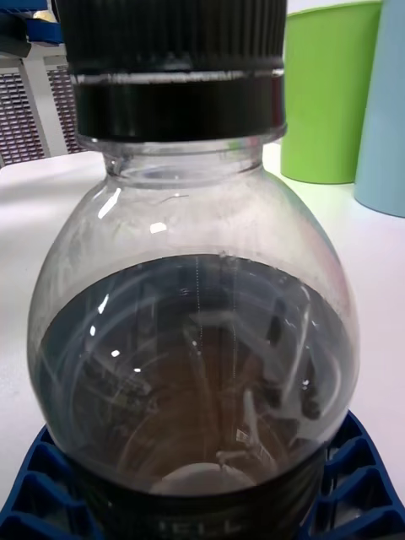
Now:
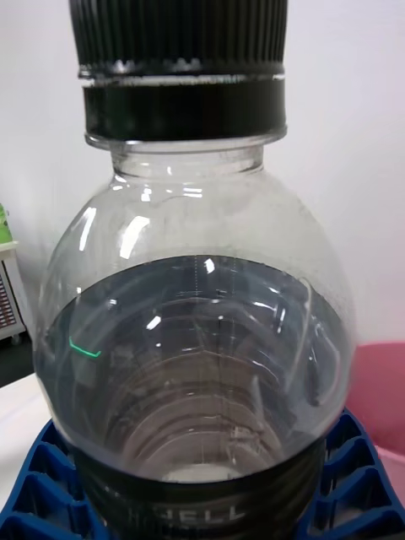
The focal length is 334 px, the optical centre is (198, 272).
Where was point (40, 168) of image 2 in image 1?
out of view
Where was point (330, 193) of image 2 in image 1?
out of view
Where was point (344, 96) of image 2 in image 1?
out of view
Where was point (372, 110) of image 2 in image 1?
out of view
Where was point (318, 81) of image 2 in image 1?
out of view
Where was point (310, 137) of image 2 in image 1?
out of view
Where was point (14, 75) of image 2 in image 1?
out of view
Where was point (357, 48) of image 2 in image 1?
out of view
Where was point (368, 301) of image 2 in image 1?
out of view
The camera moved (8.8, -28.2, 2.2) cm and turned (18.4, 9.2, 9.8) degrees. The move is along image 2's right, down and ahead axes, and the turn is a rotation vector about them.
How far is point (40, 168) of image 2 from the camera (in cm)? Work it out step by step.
Same point in image 1: out of view, so can't triangulate
Estimated depth ≈ 115.7 cm
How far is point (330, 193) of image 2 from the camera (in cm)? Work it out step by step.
Same point in image 1: out of view, so can't triangulate
Estimated depth ≈ 37.7 cm
